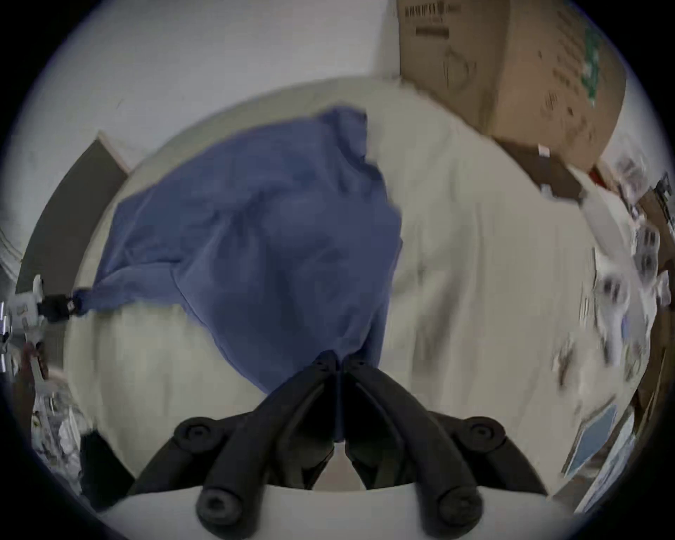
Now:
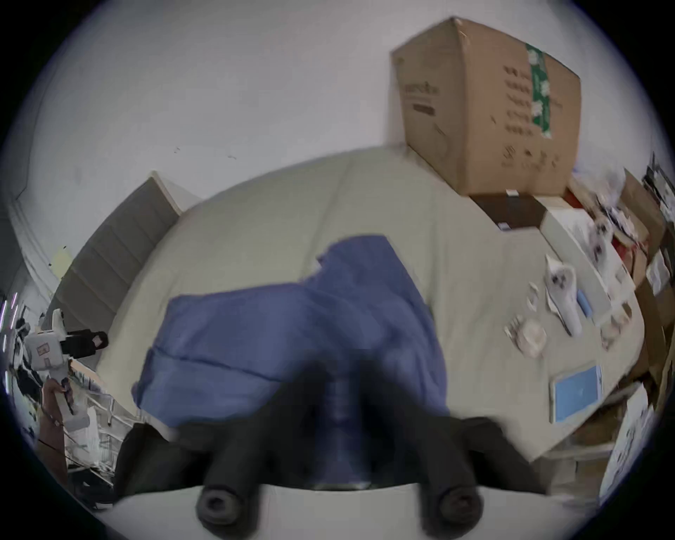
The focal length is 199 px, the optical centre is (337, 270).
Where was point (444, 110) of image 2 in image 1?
[465, 30]
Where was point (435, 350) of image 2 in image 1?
hidden
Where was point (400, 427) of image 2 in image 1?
on the gripper
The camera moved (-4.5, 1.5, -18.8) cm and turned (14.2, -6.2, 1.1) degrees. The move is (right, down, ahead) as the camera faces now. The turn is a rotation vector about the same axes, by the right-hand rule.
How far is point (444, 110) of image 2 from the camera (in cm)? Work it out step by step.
In image 1: (465, 30)
Lens distortion: too large to triangulate
Depth by eye ≈ 39.4 cm
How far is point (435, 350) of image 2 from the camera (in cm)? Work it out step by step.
In image 1: hidden, so can't triangulate
Depth by eye ≈ 23.6 cm
